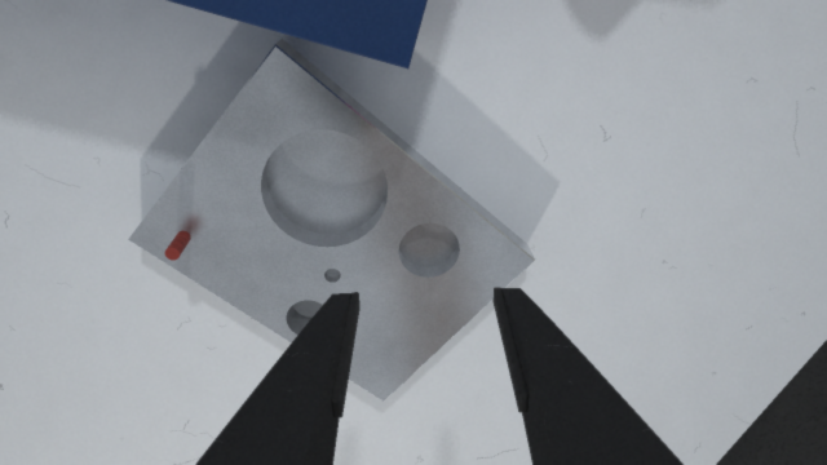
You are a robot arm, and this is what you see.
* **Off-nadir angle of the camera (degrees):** 26
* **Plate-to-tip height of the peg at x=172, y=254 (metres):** 0.013
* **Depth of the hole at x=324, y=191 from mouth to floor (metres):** 0.011
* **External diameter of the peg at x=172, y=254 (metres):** 0.005
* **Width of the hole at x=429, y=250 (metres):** 0.023
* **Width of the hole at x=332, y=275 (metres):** 0.006
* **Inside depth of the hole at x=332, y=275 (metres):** 0.004
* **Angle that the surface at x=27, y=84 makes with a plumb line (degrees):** 90
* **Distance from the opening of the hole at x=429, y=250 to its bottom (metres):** 0.008
